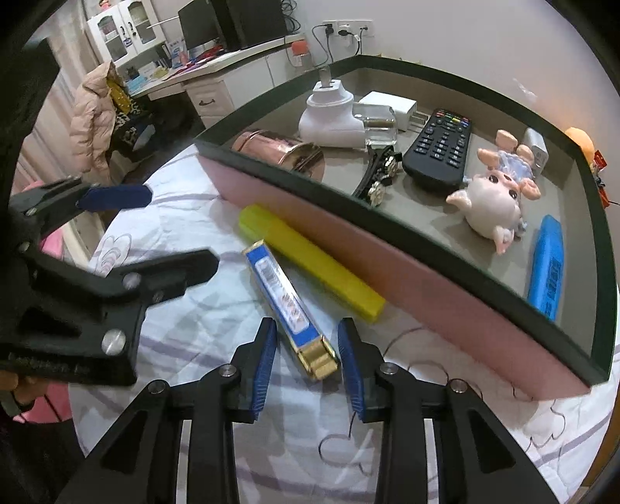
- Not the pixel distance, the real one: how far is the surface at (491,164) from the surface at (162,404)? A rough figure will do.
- The distance is about 19 centimeters.
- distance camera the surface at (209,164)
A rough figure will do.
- It's 15 centimeters away.
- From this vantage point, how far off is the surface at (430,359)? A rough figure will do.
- Around 10 centimeters.
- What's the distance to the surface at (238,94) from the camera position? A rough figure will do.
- It's roughly 76 centimeters from the lens.
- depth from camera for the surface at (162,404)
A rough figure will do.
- 6 centimeters, roughly.
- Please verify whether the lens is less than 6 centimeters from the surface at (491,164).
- no
